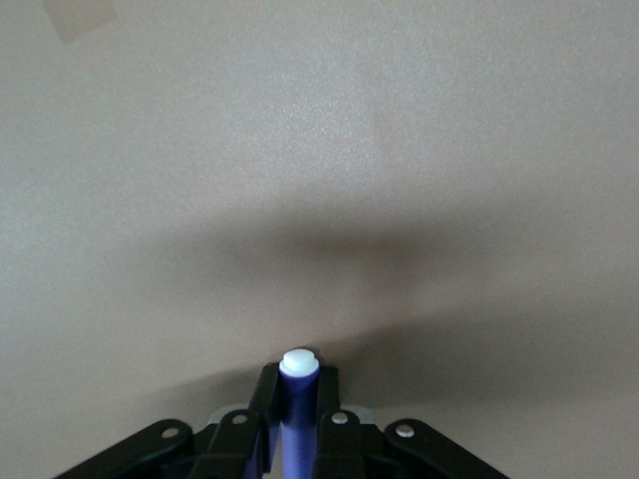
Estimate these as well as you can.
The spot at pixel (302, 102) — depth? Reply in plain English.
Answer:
It's roughly 0.139 m from the lens.
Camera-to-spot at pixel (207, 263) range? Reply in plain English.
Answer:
Roughly 0.150 m.
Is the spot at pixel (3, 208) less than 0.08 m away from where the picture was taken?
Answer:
no
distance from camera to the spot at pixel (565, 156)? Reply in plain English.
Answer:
It's about 0.137 m away.
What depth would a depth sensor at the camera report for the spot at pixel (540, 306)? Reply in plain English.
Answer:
Depth: 0.146 m.
